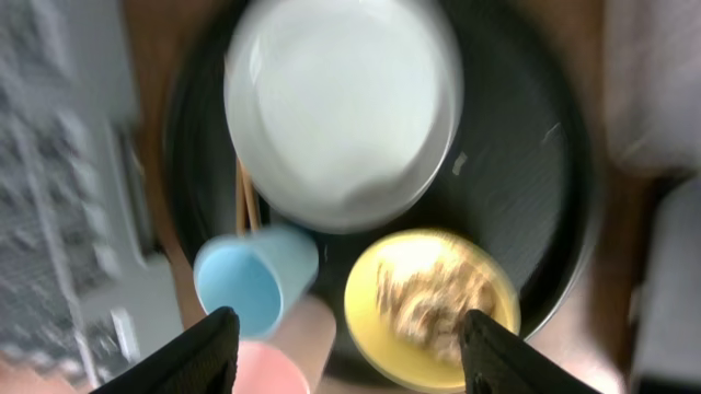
Counting pixel columns from the left edge, does the black tray located at (512, 195) come after the middle column? Return JSON. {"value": "yes"}
Could the gripper sweep through the whole left half of the photo and hit the part of the black tray located at (512, 195)? Return JSON. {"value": "no"}
Suppose the light-blue cup located at (278, 251) were carried across to the other side of the gripper. Would the gripper then be to the left of it, as the camera sees it? Return JSON. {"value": "yes"}
